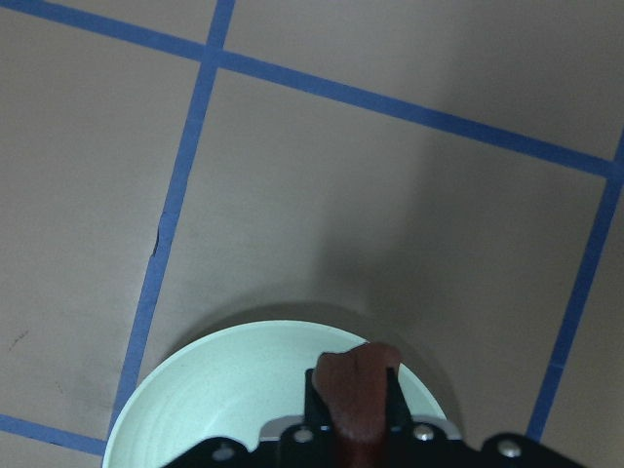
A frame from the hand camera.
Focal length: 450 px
Check: the surface at (485, 360) nearer than 41 centimetres to camera? Reply YES or NO.
YES.
Give the depth of the surface at (52, 276) relative to the camera. Give it in centimeters. No need to be exact.
26 centimetres.
Give me the direct distance from the surface at (203, 249) to the surface at (485, 360). Give it in centimeters. No need to be exact.
18 centimetres.
